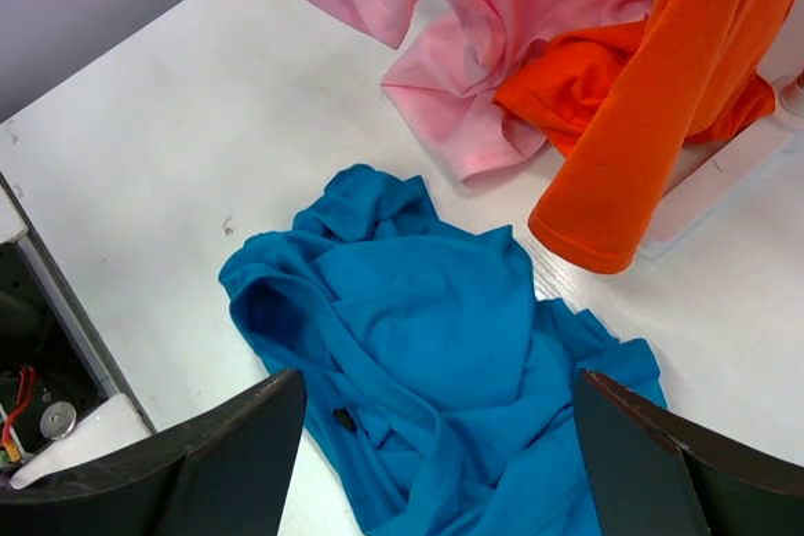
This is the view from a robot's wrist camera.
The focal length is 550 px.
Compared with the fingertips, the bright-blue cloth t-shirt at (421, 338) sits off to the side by 11 mm to the left.
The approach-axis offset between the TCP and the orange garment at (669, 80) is 132 mm.
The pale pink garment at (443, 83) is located 385 mm from the end effector's fingertips.
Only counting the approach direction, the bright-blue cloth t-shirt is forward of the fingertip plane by 138 mm.
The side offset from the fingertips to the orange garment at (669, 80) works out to 94 mm to the right.
